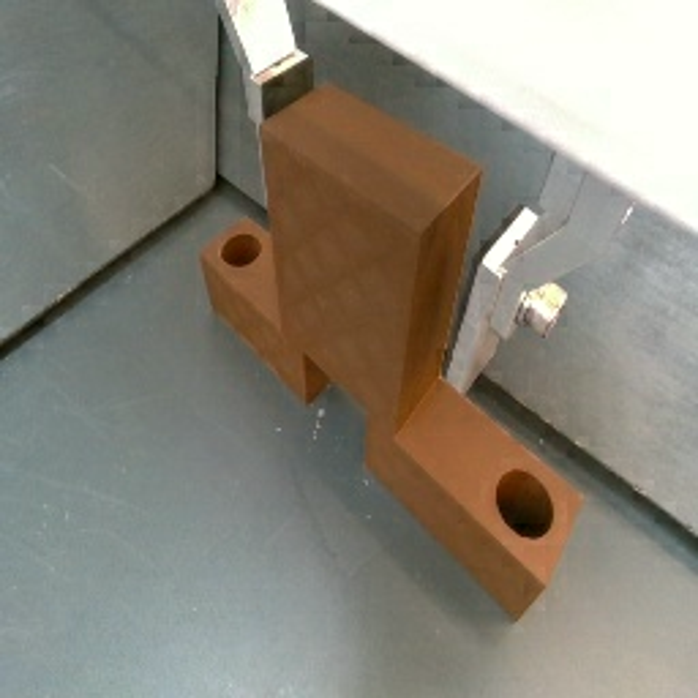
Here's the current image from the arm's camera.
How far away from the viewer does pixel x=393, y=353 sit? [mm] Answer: about 133 mm
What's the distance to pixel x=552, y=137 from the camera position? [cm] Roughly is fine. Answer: about 7 cm
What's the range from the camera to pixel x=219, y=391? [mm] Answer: about 205 mm
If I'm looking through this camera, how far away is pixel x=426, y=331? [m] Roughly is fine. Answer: about 0.14 m
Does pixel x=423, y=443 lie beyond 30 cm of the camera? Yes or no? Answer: no
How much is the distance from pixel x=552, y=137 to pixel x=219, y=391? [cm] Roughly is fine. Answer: about 17 cm
